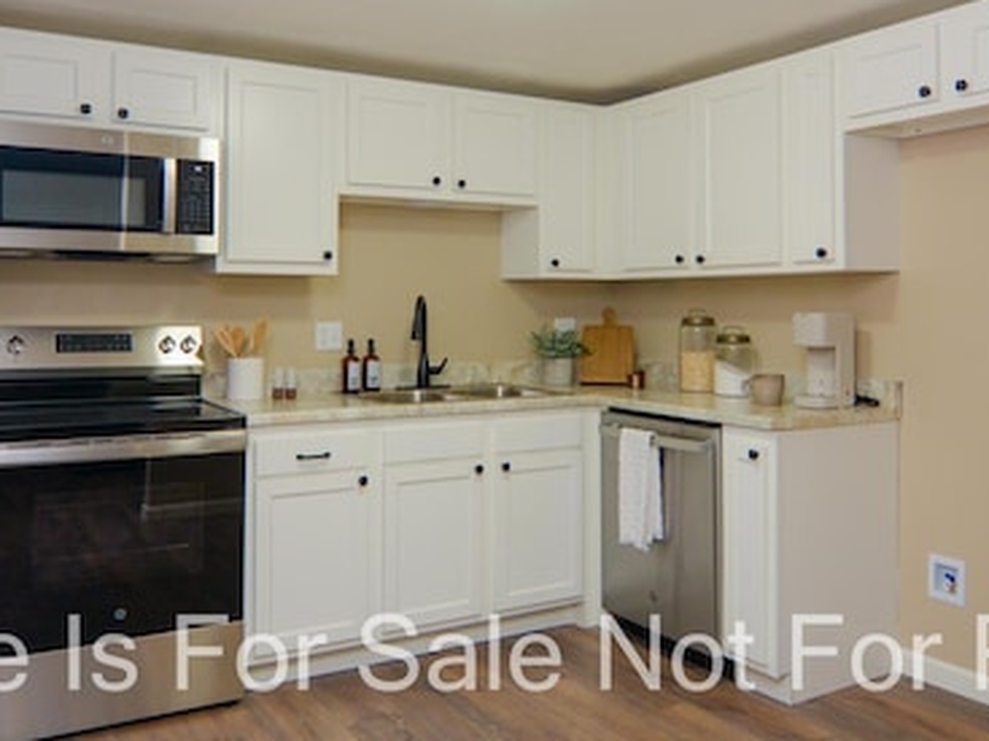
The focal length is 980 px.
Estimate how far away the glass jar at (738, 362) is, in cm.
386.1
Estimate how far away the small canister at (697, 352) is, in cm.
400.8
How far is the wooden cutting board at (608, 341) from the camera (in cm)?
439.1
